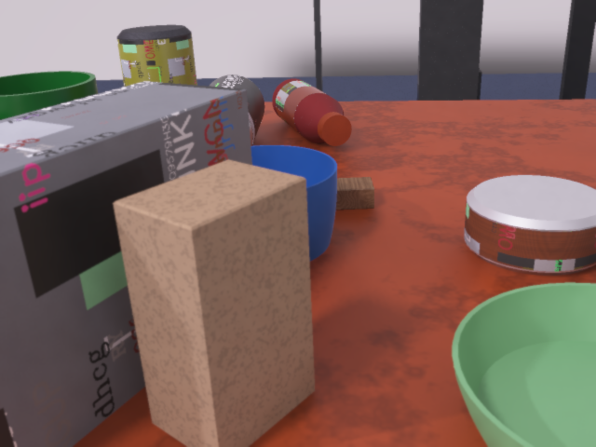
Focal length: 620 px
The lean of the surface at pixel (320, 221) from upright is 6 deg.
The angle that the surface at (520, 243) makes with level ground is 90 deg.
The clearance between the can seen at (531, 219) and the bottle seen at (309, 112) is 19 centimeters.
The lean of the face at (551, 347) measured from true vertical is 90 deg.
